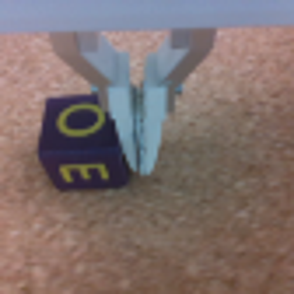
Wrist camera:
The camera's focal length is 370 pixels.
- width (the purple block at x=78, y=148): 3.4 cm
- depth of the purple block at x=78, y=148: 15.7 cm
